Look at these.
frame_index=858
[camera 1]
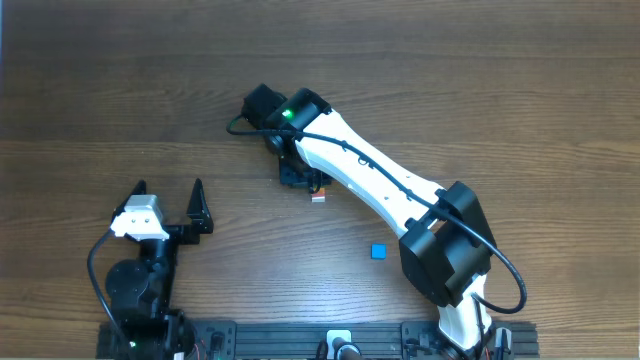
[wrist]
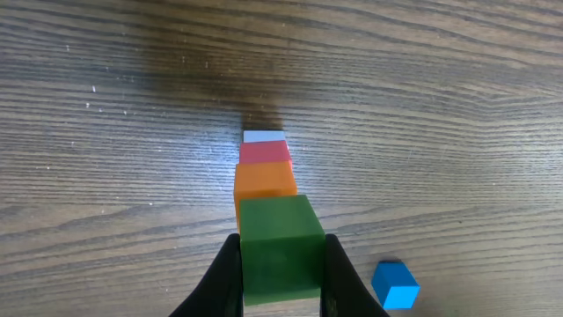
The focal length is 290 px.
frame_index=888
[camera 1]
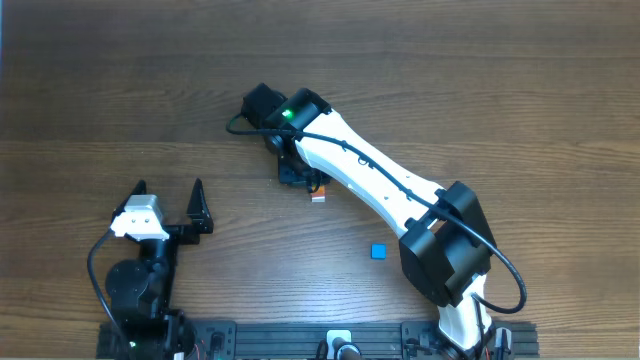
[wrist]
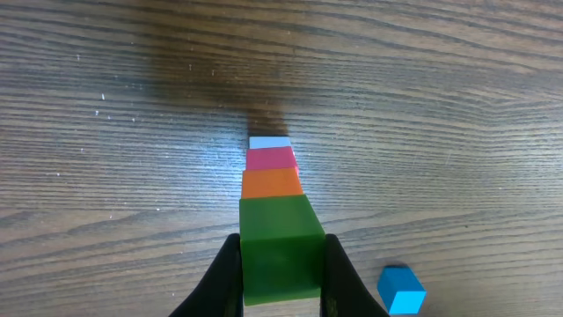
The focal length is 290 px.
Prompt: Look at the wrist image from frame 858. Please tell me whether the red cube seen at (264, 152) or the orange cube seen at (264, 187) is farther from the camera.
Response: The red cube, by depth.

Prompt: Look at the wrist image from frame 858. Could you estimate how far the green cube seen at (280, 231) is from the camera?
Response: The depth is 8.8 centimeters.

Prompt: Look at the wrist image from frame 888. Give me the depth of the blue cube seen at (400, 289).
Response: 23.0 centimeters or so.

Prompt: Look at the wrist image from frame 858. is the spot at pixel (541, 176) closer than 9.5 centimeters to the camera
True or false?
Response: False.

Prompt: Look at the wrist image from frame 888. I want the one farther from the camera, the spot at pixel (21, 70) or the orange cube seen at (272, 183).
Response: The spot at pixel (21, 70) is farther.

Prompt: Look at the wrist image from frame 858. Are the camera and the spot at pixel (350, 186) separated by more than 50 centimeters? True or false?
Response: False.

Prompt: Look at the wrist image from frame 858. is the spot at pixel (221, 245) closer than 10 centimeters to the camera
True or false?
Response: False.

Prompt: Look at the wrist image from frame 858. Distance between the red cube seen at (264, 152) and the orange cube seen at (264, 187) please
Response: They're about 3.5 centimeters apart.

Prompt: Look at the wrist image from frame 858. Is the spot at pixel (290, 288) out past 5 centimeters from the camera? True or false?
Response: True.

